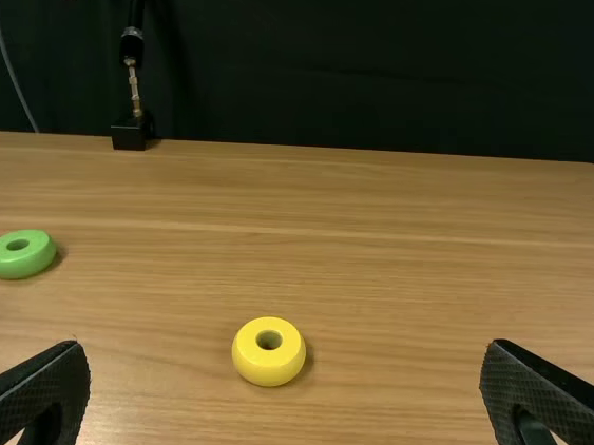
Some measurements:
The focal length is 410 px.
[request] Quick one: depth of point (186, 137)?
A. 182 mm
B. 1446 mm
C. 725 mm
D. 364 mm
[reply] C.
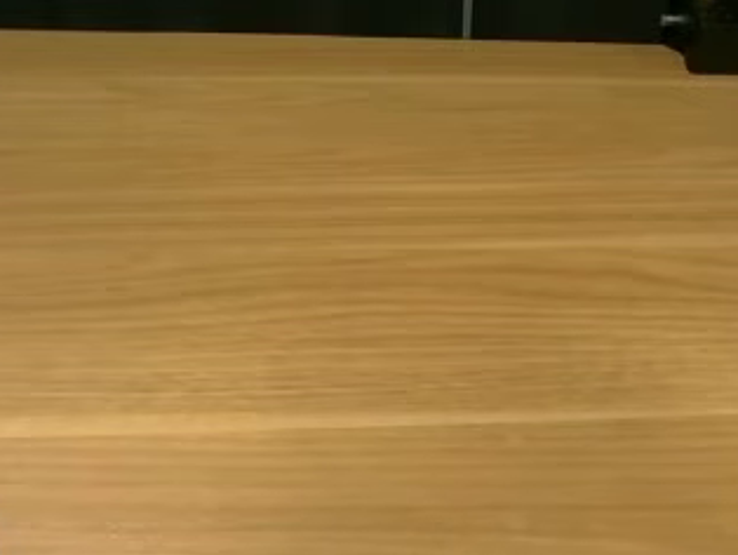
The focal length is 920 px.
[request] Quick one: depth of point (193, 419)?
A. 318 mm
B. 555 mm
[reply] A.
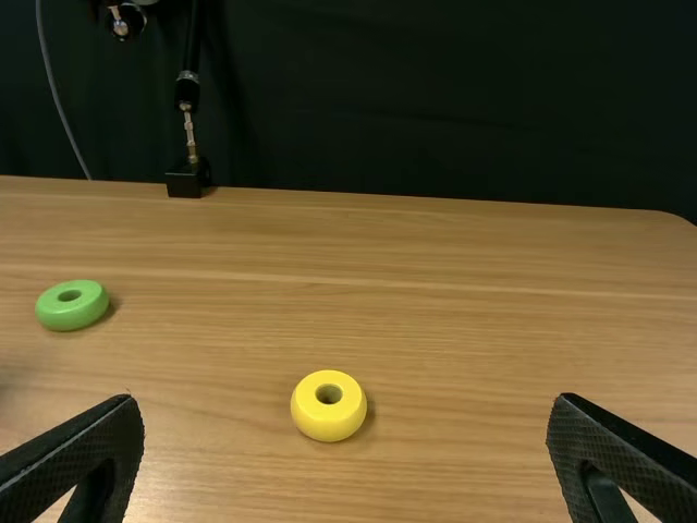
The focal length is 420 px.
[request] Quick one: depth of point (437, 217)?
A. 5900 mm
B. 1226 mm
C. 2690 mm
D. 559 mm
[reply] D.
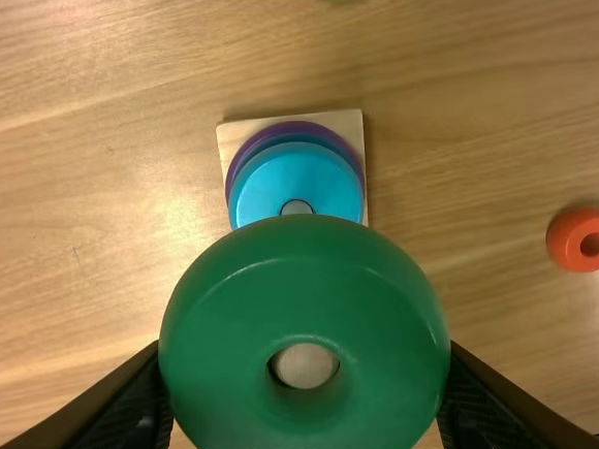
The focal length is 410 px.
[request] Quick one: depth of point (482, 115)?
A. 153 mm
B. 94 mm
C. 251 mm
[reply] C.
